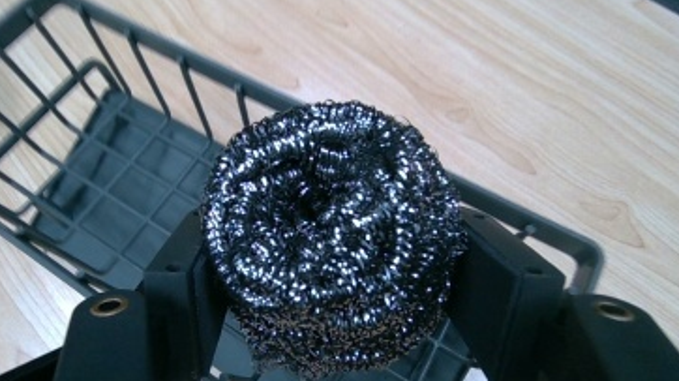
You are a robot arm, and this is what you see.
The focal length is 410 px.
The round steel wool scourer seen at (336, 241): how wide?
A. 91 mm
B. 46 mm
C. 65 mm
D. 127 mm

B. 46 mm

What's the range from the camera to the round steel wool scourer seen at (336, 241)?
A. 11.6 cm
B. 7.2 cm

B. 7.2 cm

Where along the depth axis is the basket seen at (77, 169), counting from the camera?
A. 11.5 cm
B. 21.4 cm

B. 21.4 cm

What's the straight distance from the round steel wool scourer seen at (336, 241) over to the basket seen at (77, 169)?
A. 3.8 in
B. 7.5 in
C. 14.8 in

B. 7.5 in

